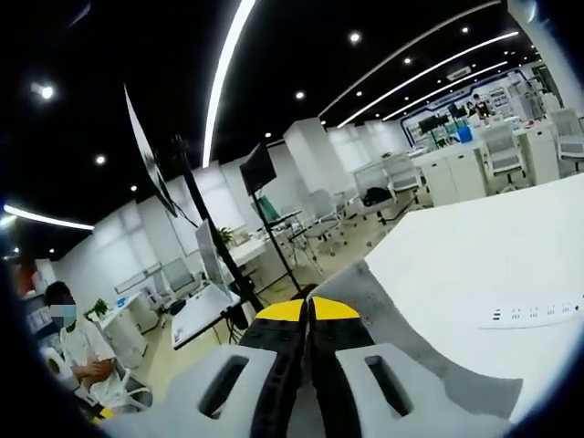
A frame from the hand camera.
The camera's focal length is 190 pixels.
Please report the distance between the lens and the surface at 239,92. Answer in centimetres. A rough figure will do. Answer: 259 cm
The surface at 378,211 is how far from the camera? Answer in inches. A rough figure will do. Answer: 92 in
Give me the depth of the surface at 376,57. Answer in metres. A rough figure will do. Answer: 2.61 m
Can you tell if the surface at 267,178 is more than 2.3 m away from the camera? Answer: Nope
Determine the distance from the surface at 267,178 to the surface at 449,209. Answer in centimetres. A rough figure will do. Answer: 140 cm
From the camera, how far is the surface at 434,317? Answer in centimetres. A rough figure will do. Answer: 27 cm
